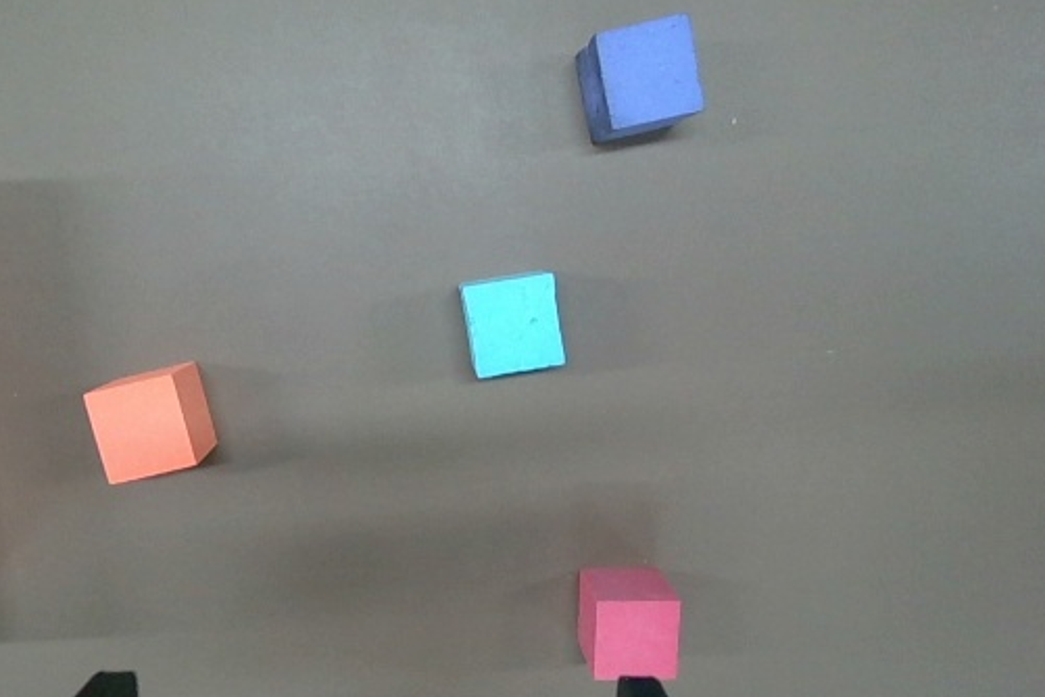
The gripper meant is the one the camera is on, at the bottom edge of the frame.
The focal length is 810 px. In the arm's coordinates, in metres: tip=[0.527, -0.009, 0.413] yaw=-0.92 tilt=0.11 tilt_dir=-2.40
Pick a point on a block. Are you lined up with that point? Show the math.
Block: at (155, 430)
Spot straight below the gripper: (411, 360)
Gap right in the picture ~ -0.166 m
Gap up in the picture ~ -0.033 m
Picture right, in the arm's axes = (cos(yaw), sin(yaw)) = (cos(-0.92), sin(-0.92)) = (0.606, -0.796)
Picture up, in the arm's axes = (-sin(yaw), cos(yaw)) = (0.796, 0.606)
Move = gap right * picture right + gap up * picture up = -0.166 * (0.606, -0.796) + (-0.033) * (0.796, 0.606) = (-0.127, 0.112) m
Target = tip + move = (0.527, -0.009) + (-0.127, 0.112) = (0.400, 0.103) m
Length of the move = sqrt((-0.127)**2 + 0.112**2) = 0.169 m
Lined up (within 0.02 m)? 0.169 >= 0.02, so no
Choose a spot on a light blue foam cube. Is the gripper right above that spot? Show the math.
Light blue foam cube: at (512, 311)
Spot straight below the gripper: (411, 360)
Gap right in the picture ~ 0.065 m
Gap up in the picture ~ 0.040 m
Picture right, in the arm's axes = (cos(yaw), sin(yaw)) = (cos(-0.92), sin(-0.92)) = (0.606, -0.796)
Picture up, in the arm's axes = (-sin(yaw), cos(yaw)) = (0.796, 0.606)
Move = gap right * picture right + gap up * picture up = 0.065 * (0.606, -0.796) + 0.040 * (0.796, 0.606) = (0.071, -0.028) m
Target = tip + move = (0.527, -0.009) + (0.071, -0.028) = (0.598, -0.037) m
Length of the move = sqrt(0.071**2 + (-0.028)**2) = 0.076 m
Lined up (within 0.02 m)? 0.076 >= 0.02, so no
